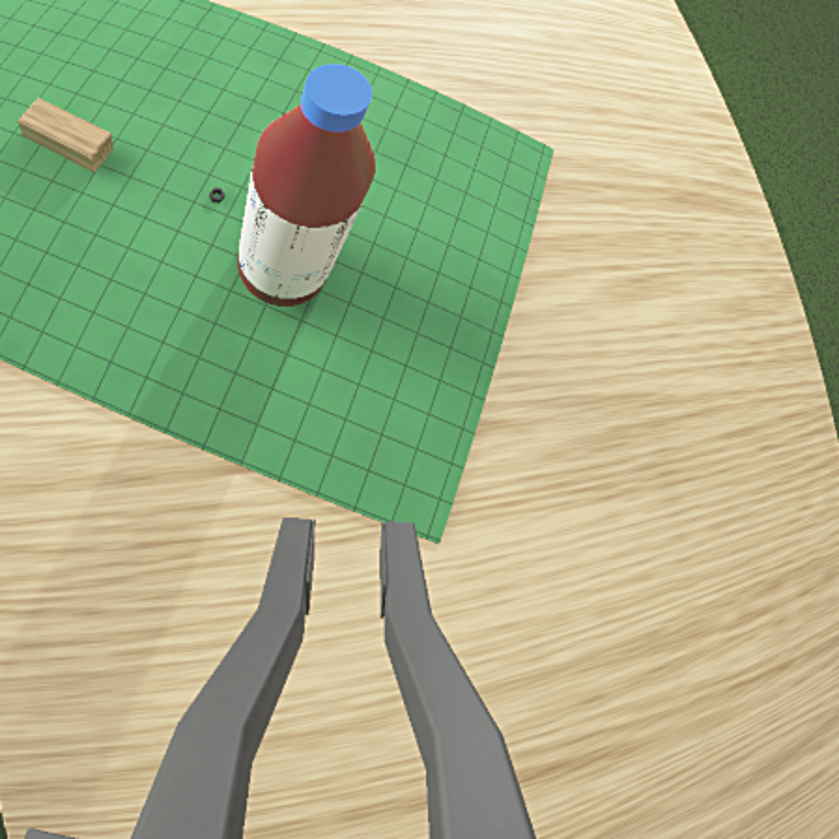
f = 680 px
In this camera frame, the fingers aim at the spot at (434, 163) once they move up.
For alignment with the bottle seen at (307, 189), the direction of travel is left.
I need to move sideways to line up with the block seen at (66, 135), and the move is 20 centimetres to the left.
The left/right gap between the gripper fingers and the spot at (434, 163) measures 6 centimetres to the right.
